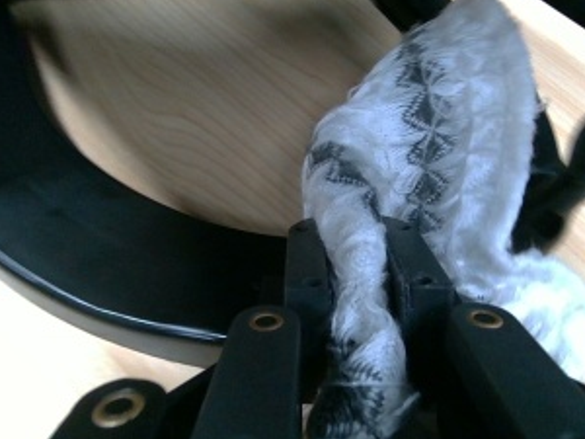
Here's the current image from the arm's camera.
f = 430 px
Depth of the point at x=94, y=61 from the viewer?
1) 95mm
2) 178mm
2
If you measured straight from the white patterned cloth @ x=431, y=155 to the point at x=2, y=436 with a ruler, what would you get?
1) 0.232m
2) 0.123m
2
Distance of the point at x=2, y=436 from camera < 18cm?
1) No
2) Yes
2
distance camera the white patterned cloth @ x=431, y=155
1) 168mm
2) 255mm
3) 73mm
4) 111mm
4
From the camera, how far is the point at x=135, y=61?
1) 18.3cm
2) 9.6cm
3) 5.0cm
1
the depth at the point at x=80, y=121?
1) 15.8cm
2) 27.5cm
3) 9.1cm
1
